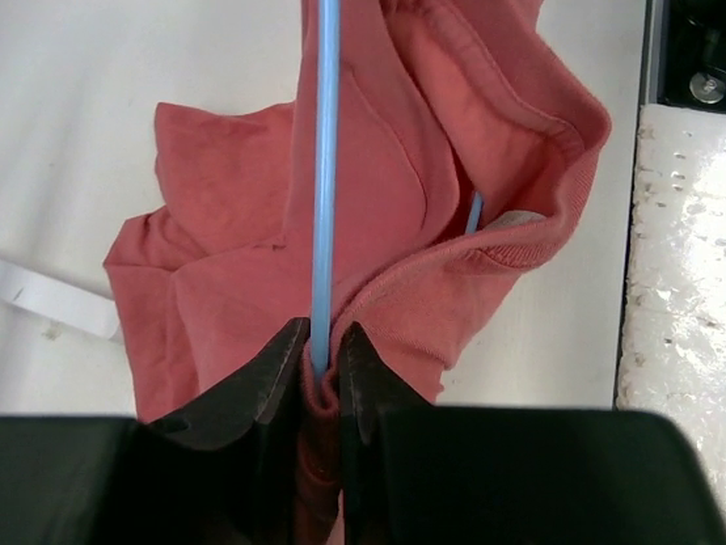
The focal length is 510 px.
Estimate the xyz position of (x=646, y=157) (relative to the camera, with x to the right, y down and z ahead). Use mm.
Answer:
(235, -95, 431)

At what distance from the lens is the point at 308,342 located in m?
0.12

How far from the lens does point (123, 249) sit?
15.12 inches

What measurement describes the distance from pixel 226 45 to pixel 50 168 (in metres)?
0.18

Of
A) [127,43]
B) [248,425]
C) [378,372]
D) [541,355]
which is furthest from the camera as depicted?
[127,43]

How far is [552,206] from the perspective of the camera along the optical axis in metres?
0.17

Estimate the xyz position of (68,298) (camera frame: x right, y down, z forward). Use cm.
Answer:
(-22.6, 2.0, 38.2)

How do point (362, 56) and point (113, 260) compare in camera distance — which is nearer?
point (362, 56)

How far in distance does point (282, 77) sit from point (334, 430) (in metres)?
0.40

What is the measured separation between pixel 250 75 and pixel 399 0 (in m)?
0.33

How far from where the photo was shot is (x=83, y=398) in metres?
0.39

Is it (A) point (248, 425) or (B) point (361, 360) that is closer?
(A) point (248, 425)

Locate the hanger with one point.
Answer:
[325, 146]

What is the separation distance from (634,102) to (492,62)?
35.8 cm

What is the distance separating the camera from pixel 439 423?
0.115 ft

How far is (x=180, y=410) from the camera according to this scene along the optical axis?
0.08 m

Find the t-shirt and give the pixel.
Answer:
[241, 265]

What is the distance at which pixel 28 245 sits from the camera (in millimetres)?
407

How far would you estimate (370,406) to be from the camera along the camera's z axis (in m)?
0.08
